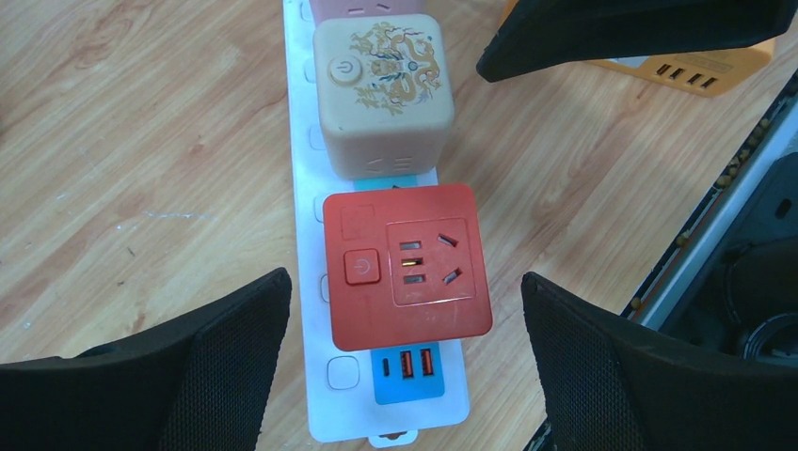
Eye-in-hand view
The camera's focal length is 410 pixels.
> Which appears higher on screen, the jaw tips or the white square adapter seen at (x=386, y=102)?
The white square adapter seen at (x=386, y=102) is higher in the frame.
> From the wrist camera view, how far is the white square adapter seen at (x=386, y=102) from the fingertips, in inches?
2.9 in in a straight line.
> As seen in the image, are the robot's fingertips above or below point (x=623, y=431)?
In the image, the robot's fingertips are above point (x=623, y=431).
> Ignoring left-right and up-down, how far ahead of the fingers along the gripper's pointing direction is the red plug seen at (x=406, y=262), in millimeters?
Estimated 7 mm.
